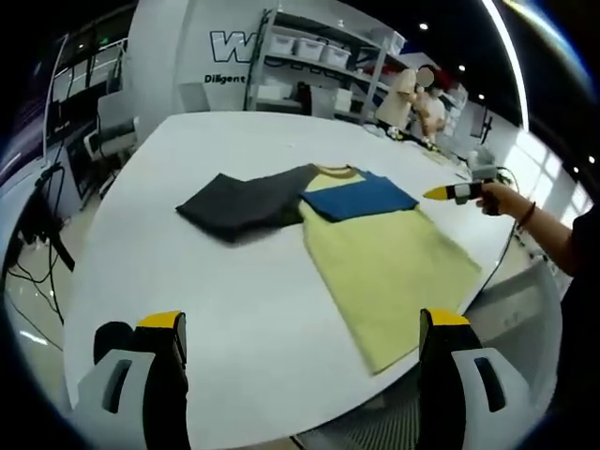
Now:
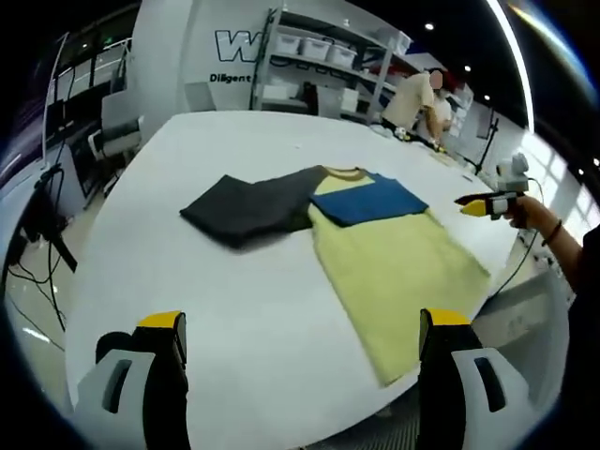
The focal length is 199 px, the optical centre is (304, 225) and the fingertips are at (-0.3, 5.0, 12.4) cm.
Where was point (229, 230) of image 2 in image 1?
[224, 224]
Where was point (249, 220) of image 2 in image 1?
[243, 215]
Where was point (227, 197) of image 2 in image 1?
[221, 194]
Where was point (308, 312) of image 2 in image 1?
[299, 303]
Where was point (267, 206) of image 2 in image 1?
[260, 203]
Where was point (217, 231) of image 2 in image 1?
[213, 225]
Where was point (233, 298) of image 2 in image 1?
[228, 290]
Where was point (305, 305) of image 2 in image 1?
[295, 296]
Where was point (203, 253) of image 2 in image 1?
[199, 249]
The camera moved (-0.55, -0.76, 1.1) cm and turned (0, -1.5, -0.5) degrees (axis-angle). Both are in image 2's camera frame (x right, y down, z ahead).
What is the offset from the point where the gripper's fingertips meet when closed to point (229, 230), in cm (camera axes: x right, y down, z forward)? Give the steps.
Same point in image 1: (224, 224)
Lens distortion: small
Without the rotation = (224, 224) rotated by (0, 1.5, 0.5) degrees = (230, 223)
Shift in y = 223 − 230 = -7 px, too small to triangulate
Depth ≈ 24.5 cm
Right of the camera ≈ -9.7 cm
Down from the camera ≈ 0.7 cm
Offset = (right, down, depth) − fingertips = (-9.7, 0.7, 24.5) − (-0.3, 5.0, 12.4) = (-9.4, -4.3, 12.1) cm
Between the fingers? no
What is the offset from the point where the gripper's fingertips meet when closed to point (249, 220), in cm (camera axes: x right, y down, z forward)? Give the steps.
Same point in image 1: (243, 215)
Lens distortion: small
Without the rotation = (243, 215) rotated by (0, 1.5, 0.5) degrees = (249, 215)
Shift in y = 215 − 220 = -5 px, too small to triangulate
Depth ≈ 26.8 cm
Right of the camera ≈ -7.6 cm
Down from the camera ≈ -0.6 cm
Offset = (right, down, depth) − fingertips = (-7.6, -0.6, 26.8) − (-0.3, 5.0, 12.4) = (-7.3, -5.6, 14.4) cm
Between the fingers? no
